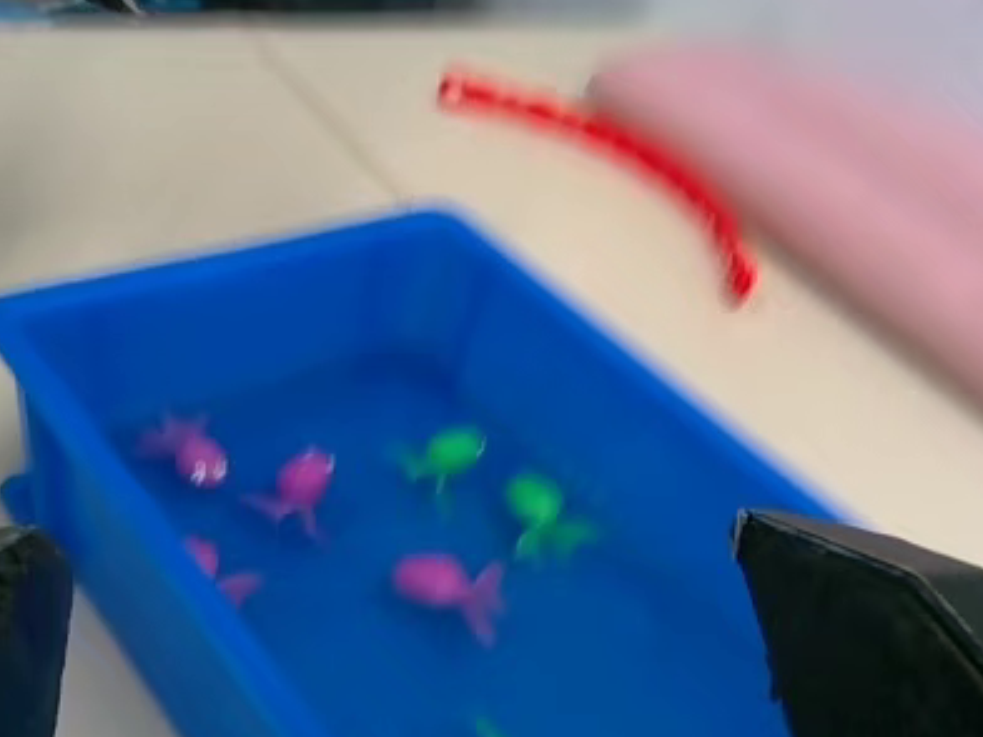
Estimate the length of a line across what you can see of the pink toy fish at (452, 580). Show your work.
Actual size ≈ 3.3 cm
Endpoints: (411, 556), (502, 609)
Size in the image = √((502 - 411)² + (609 - 556)²) = 105 px
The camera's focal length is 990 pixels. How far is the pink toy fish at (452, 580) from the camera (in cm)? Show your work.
Distance = focal length · actual size / size in the image = 990 · 3.3 / 105 = 31.1 cm
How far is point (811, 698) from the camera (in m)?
0.08
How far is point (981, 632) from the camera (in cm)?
6.6
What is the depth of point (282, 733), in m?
0.19
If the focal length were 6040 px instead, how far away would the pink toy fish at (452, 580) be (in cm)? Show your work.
Distance = focal length · actual size / size in the image = 6040 · 3.3 / 105 = 189.8 cm
